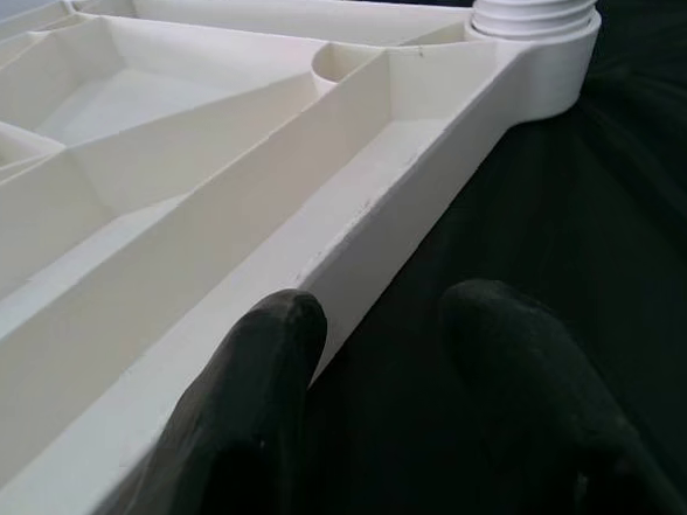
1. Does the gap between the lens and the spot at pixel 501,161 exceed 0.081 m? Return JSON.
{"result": true}
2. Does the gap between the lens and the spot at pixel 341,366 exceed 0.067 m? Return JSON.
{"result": true}
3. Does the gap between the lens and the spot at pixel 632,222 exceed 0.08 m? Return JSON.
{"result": true}
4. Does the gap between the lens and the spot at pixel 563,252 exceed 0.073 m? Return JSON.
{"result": true}
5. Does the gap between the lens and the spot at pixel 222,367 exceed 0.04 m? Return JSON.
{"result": true}
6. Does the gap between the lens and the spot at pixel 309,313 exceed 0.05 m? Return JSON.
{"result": true}
